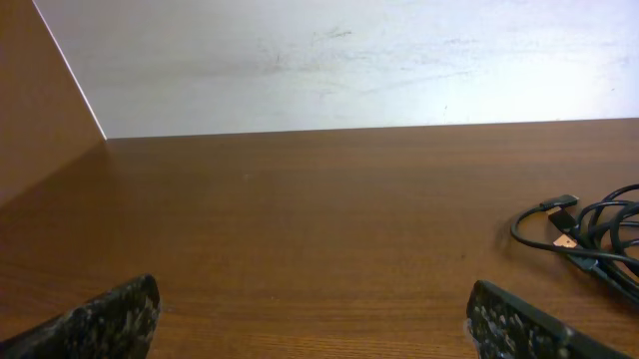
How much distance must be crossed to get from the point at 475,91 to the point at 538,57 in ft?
0.344

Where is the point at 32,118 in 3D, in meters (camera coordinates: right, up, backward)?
(-0.503, 0.109, -0.560)

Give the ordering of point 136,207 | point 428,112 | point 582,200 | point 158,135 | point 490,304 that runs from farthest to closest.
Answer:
point 158,135
point 428,112
point 136,207
point 582,200
point 490,304

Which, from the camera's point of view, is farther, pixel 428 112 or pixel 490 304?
pixel 428 112

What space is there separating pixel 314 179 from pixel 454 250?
0.223 meters

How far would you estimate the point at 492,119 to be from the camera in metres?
0.592

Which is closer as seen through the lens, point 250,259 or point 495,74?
point 250,259

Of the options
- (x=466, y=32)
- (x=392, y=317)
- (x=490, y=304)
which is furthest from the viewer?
(x=466, y=32)

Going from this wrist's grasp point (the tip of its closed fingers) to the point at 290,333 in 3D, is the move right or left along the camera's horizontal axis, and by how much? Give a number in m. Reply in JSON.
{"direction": "left", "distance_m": 0.025}

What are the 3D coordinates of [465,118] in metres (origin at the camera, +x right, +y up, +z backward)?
(0.269, 0.115, -0.597)

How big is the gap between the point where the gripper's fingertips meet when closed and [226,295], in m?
0.250

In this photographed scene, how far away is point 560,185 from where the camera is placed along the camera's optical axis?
0.414 meters

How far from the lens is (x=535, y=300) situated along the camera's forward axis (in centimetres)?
27.7

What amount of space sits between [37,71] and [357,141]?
58.3cm

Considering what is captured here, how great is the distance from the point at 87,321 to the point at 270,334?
0.231 m

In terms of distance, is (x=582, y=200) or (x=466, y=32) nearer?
(x=582, y=200)

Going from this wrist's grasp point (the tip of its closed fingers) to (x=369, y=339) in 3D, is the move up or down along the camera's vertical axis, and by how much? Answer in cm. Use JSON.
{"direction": "down", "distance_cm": 9.5}

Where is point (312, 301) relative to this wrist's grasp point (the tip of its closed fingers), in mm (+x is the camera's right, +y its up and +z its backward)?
(-7, -79, -204)

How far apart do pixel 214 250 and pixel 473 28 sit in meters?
0.512

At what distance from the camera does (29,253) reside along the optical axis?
0.397 metres

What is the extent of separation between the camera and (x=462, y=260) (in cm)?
32.4

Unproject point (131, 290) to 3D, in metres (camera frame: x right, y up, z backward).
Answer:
(-0.048, -0.028, -0.082)

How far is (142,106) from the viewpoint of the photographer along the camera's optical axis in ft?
2.166

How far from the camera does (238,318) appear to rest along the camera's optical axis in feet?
0.952

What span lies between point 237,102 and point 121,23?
0.789 feet

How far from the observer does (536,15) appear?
0.496m

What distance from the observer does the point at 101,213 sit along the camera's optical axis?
459mm
